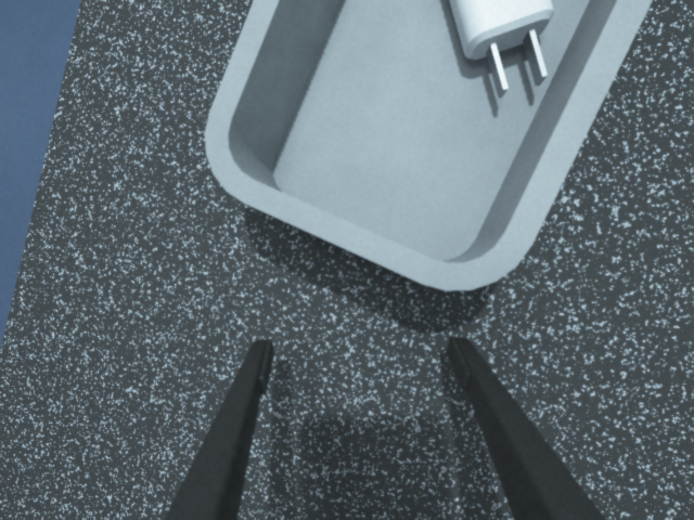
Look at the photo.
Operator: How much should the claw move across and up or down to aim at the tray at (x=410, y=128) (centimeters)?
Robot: Just 2.1 cm right and 6.4 cm up.
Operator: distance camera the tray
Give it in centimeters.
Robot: The camera is 13.1 cm from the tray.
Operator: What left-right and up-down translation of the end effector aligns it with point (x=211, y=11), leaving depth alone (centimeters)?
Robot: Move the gripper 6.0 cm left and 10.6 cm up.
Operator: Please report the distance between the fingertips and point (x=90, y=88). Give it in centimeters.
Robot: Close to 16.9 cm.
